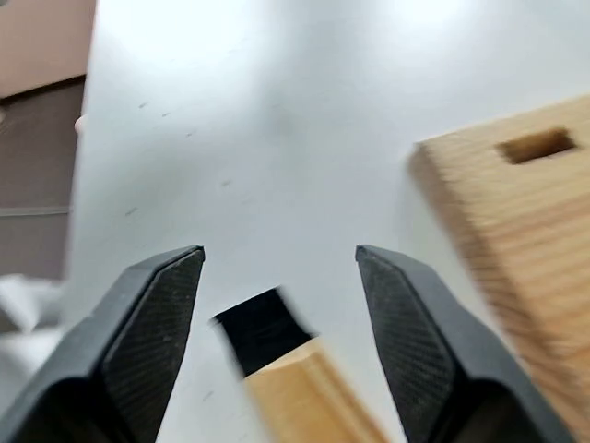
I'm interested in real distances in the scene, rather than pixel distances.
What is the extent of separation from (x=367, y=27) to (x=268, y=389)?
0.869 ft

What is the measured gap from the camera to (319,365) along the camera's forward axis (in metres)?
0.114

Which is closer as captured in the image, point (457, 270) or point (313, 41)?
point (457, 270)

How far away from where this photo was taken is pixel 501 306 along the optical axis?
0.404 ft

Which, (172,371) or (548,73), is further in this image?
(548,73)

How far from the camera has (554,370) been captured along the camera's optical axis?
0.103 meters

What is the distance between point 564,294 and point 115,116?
292 millimetres

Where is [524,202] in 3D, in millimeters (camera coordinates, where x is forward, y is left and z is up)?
(126, -106, 16)

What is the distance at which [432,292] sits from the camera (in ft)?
0.211

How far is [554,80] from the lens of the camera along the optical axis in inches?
7.06

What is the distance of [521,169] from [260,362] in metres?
0.150

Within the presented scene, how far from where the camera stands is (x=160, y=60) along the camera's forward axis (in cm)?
24.2

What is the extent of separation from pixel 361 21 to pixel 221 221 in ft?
0.667

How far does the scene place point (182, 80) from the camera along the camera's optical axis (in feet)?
0.745

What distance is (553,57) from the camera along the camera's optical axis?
0.188 meters

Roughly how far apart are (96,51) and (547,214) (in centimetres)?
36.7

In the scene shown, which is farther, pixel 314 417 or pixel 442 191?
pixel 442 191

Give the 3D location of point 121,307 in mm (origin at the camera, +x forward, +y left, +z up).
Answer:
(60, 36, -15)

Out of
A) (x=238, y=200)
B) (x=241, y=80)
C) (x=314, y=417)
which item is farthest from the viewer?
(x=241, y=80)

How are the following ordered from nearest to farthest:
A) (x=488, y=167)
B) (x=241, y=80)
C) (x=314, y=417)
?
(x=314, y=417)
(x=488, y=167)
(x=241, y=80)

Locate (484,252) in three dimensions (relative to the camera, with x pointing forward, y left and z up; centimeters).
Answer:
(12.4, -8.7, -0.7)

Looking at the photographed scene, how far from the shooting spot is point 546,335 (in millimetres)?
104

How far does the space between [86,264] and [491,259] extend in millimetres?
214
